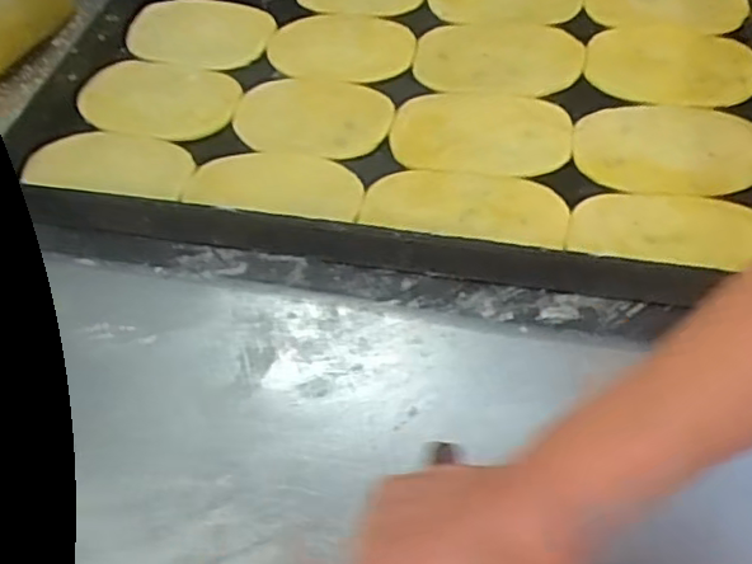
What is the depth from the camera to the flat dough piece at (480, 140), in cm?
62.2
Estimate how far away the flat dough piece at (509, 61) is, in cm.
67.8
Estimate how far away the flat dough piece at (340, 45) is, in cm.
70.3
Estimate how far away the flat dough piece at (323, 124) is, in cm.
63.9
